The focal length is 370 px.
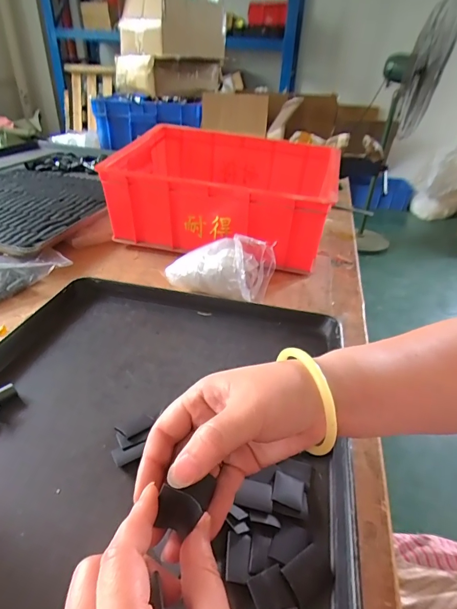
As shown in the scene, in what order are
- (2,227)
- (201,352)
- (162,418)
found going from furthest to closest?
(2,227) > (201,352) > (162,418)

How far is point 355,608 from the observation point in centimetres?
23.7

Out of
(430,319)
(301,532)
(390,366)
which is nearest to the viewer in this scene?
(390,366)

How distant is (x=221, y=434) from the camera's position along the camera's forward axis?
198mm

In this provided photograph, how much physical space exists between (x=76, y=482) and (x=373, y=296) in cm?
192.0

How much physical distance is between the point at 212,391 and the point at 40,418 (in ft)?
0.760

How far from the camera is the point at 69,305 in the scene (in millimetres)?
528

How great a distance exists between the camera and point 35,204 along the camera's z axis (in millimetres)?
765

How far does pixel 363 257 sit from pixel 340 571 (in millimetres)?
2424

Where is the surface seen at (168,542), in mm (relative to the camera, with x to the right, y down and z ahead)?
(-33, 131, 204)

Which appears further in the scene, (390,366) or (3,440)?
(3,440)

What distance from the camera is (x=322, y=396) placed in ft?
0.749

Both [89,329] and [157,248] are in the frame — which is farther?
[157,248]

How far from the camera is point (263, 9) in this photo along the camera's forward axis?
2.142 meters

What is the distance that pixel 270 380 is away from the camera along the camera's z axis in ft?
0.739

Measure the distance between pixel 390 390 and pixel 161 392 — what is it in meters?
0.240

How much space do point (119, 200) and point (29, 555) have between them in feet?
1.722

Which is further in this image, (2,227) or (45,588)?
(2,227)

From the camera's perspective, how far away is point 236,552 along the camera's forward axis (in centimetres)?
26.8

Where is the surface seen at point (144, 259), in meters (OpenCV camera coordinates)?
(-0.151, -0.081, 0.669)

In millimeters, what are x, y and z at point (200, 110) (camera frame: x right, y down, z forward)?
(-94, -653, 1249)

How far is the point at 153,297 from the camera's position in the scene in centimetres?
54.8

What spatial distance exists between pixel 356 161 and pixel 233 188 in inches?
29.74
